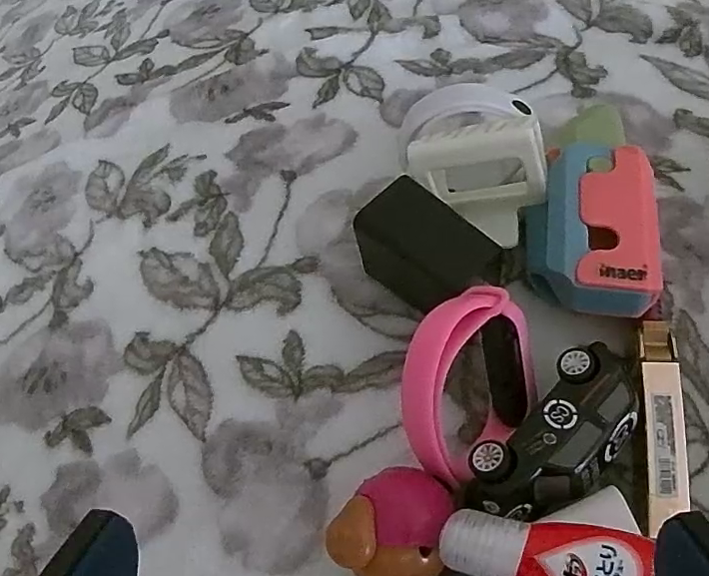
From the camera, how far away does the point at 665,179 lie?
25.7 cm

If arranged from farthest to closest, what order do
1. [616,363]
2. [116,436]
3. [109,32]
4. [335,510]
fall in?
[109,32] → [116,436] → [335,510] → [616,363]

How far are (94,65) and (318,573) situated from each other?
15.29 inches

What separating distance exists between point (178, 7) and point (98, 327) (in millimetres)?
286

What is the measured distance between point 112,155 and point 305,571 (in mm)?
260

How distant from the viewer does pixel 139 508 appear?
0.722 feet

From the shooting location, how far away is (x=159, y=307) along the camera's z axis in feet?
0.89

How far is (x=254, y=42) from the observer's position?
0.38 m

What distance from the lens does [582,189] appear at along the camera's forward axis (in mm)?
213

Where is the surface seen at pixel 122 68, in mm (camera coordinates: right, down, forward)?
(-166, -158, 396)

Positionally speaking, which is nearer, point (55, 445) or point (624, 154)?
point (624, 154)

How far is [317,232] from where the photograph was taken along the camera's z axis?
0.28 metres

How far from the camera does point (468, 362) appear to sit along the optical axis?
0.747 ft

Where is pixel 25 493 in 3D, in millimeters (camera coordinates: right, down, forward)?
(-147, 87, 233)

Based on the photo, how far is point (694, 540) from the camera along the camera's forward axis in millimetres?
85

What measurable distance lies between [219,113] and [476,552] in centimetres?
27.2

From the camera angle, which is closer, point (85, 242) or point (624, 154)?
point (624, 154)

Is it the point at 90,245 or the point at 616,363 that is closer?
the point at 616,363

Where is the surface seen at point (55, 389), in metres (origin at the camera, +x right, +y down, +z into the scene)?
(-0.139, 0.044, 0.258)

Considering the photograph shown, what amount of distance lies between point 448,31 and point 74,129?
0.24 m

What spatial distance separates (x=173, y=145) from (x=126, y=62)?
12.6cm

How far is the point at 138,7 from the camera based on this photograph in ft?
1.47

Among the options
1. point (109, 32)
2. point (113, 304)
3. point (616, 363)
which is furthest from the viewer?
point (109, 32)
